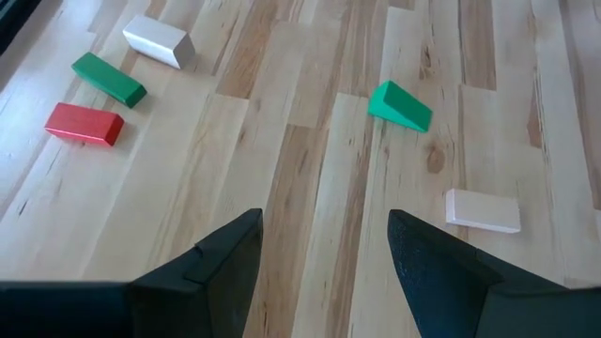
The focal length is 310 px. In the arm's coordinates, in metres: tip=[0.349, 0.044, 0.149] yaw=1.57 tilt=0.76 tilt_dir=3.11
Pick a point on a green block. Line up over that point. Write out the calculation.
Green block: at (97, 71)
Where the gripper would land: (309, 271)
Gap right in the picture ≈ -0.218 m
Gap up in the picture ≈ 0.193 m
Picture right, in the arm's axes = (cos(yaw), sin(yaw)) = (cos(1.57), sin(1.57)) = (0.001, 1.000)
Picture up, in the arm's axes = (-sin(yaw), cos(yaw)) = (-1.000, 0.001)
Move = gap right · picture right + gap up · picture up = -0.218 · (0.001, 1.000) + 0.193 · (-1.000, 0.001) = (-0.193, -0.218) m
New position = tip + move = (0.349, 0.044) + (-0.193, -0.218) = (0.156, -0.174) m
Length of the move = √((-0.193)² + (-0.218)²) = 0.291 m
Lined up before moving (within 0.02 m)? 0.291 ≥ 0.02, so no
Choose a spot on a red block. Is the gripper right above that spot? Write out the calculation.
Red block: at (76, 122)
Where the gripper would land: (309, 271)
Gap right in the picture ≈ -0.222 m
Gap up in the picture ≈ 0.133 m
Picture right, in the arm's axes = (cos(yaw), sin(yaw)) = (cos(1.57), sin(1.57)) = (0.001, 1.000)
Picture up, in the arm's axes = (-sin(yaw), cos(yaw)) = (-1.000, 0.001)
Move = gap right · picture right + gap up · picture up = -0.222 · (0.001, 1.000) + 0.133 · (-1.000, 0.001) = (-0.133, -0.222) m
New position = tip + move = (0.349, 0.044) + (-0.133, -0.222) = (0.216, -0.178) m
Length of the move = √((-0.133)² + (-0.222)²) = 0.259 m
Lined up (within 0.02 m)? 0.259 ≥ 0.02, so no
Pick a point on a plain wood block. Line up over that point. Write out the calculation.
Plain wood block: at (485, 211)
Where the gripper would land: (309, 271)
Gap right in the picture ≈ 0.158 m
Gap up in the picture ≈ 0.050 m
Picture right, in the arm's axes = (cos(yaw), sin(yaw)) = (cos(1.57), sin(1.57)) = (0.001, 1.000)
Picture up, in the arm's axes = (-sin(yaw), cos(yaw)) = (-1.000, 0.001)
Move = gap right · picture right + gap up · picture up = 0.158 · (0.001, 1.000) + 0.050 · (-1.000, 0.001) = (-0.050, 0.158) m
New position = tip + move = (0.349, 0.044) + (-0.050, 0.158) = (0.299, 0.202) m
Length of the move = √((-0.050)² + 0.158²) = 0.166 m
Lined up before moving (within 0.02 m)? 0.166 ≥ 0.02, so no
